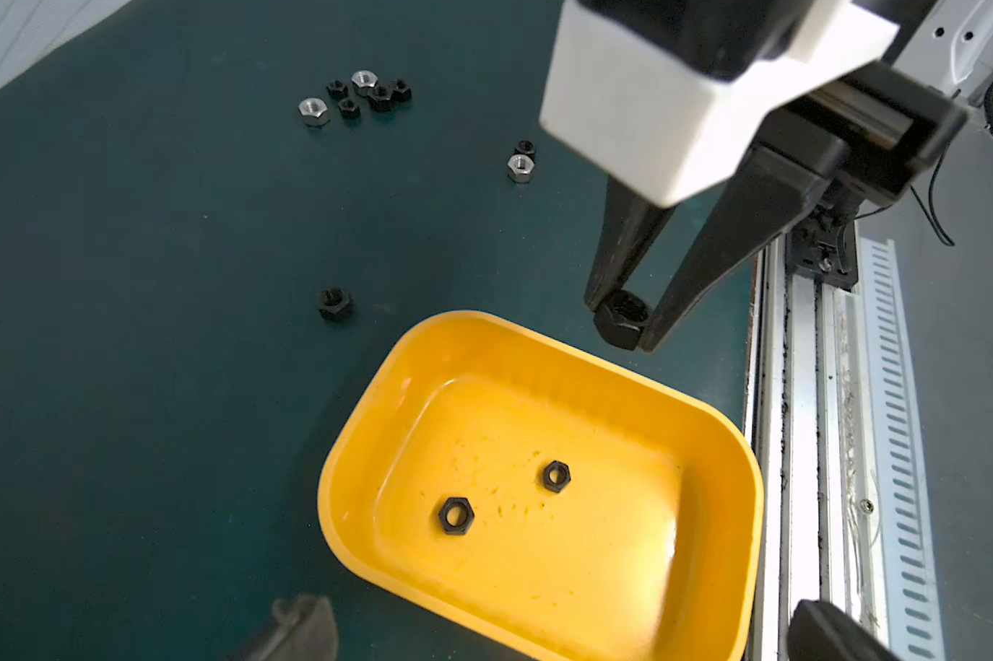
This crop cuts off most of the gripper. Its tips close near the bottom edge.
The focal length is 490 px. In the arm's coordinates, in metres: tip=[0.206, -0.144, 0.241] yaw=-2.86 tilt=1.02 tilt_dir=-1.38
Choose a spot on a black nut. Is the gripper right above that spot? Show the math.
Black nut: pixel (619, 319)
Where the gripper would land: (515, 652)
Error right in the picture ≈ 0.028 m
Error up in the picture ≈ 0.099 m
Picture right, in the arm's axes = (cos(yaw), sin(yaw)) = (cos(-2.86), sin(-2.86)) = (-0.961, -0.278)
Picture up, in the arm's axes = (-sin(yaw), cos(yaw)) = (0.278, -0.961)
Move = error right × picture right + error up × picture up = 0.028 × (-0.961, -0.278) + 0.099 × (0.278, -0.961) = (0.001, -0.103) m
Goal = tip + move = (0.206, -0.144) + (0.001, -0.103) = (0.207, -0.247) m
Length of the move = √(0.001² + (-0.103)²) = 0.103 m
Lined up (within 0.02 m)? 0.103 ≥ 0.02, so no
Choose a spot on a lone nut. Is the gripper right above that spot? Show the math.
Lone nut: pixel (334, 303)
Where the gripper would land: (515, 652)
Error right in the picture ≈ -0.147 m
Error up in the picture ≈ 0.222 m
Picture right, in the arm's axes = (cos(yaw), sin(yaw)) = (cos(-2.86), sin(-2.86)) = (-0.961, -0.278)
Picture up, in the arm's axes = (-sin(yaw), cos(yaw)) = (0.278, -0.961)
Move = error right × picture right + error up × picture up = -0.147 × (-0.961, -0.278) + 0.222 × (0.278, -0.961) = (0.203, -0.172) m
Goal = tip + move = (0.206, -0.144) + (0.203, -0.172) = (0.409, -0.316) m
Length of the move = √(0.203² + (-0.172)²) = 0.266 m
Lined up (within 0.02 m)? 0.266 ≥ 0.02, so no
